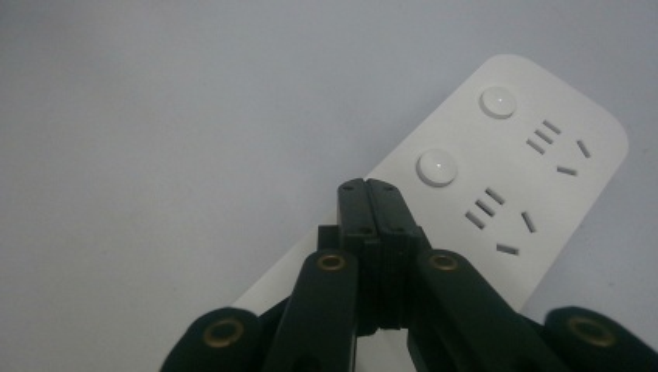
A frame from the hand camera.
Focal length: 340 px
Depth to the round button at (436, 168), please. Approximately 12.4 cm.
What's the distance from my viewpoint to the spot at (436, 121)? Around 13.4 cm.
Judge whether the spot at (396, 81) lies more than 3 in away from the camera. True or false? true
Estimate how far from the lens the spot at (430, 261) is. The spot at (430, 261) sits about 6.9 cm away.
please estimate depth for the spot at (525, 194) About 12.3 cm from the camera.
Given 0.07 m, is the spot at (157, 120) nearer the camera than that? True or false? false
